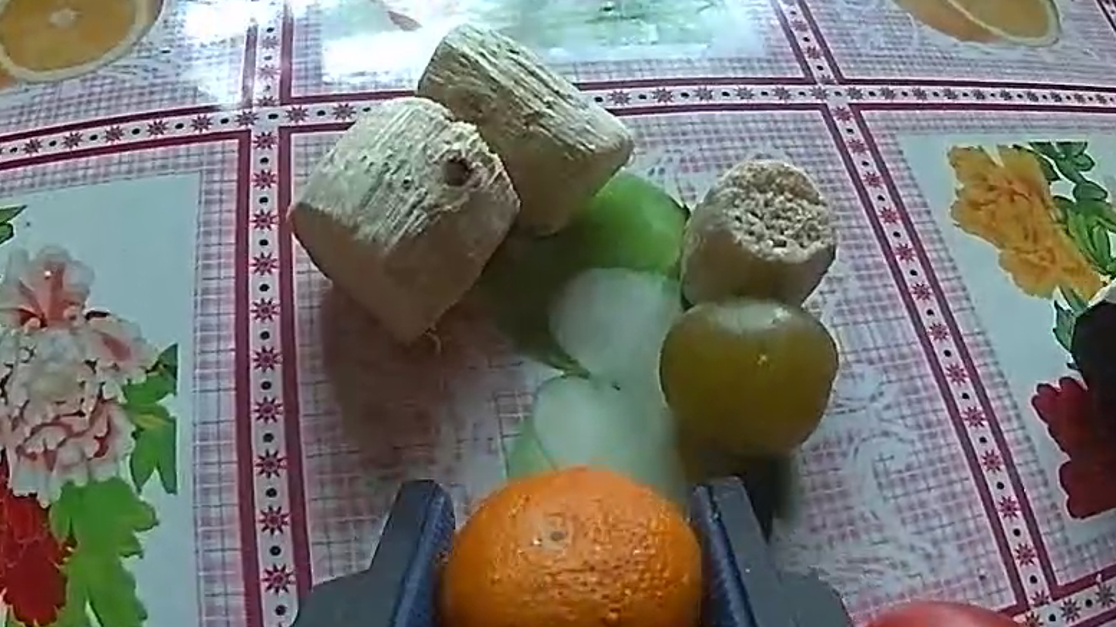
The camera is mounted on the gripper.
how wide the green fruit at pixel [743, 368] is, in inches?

Roughly 1.1 inches.

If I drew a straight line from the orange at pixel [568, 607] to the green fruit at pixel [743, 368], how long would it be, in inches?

Roughly 1.9 inches.

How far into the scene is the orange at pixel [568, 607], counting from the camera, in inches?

Roughly 3.8 inches.

